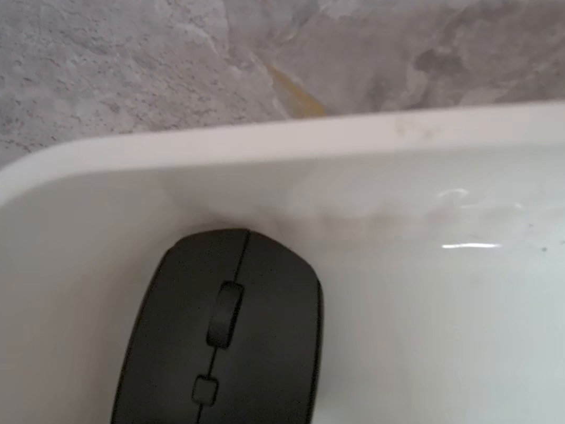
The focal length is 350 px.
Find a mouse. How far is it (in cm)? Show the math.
Position in the image: (217, 386)
Opposite edges: (120, 375), (312, 412)
Span in the image = √((312 − 120)² + (412 − 375)²) = 196 px
Real span ≈ 5.3 cm
Distance from the camera = focal length × real span / span in the image = 350 × 5.3 / 196 = 9.5 cm
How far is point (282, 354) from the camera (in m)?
0.096
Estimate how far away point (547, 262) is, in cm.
10.5
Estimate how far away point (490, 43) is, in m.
0.109
